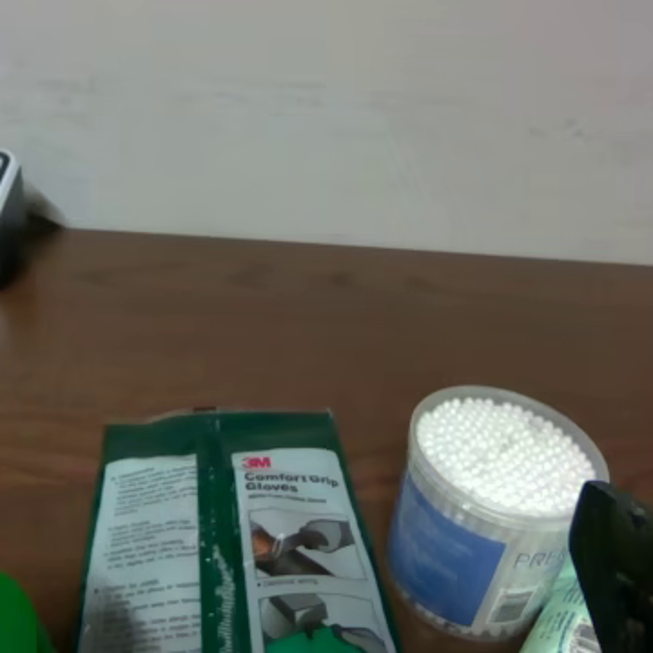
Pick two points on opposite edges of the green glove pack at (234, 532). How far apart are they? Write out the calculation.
Real span ≈ 13.4 cm
Edge pixels: (89, 532), (365, 532)
Apparent span = 365 − 89 = 276 px
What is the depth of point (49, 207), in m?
0.610
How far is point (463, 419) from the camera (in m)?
0.261
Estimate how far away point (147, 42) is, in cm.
52.8
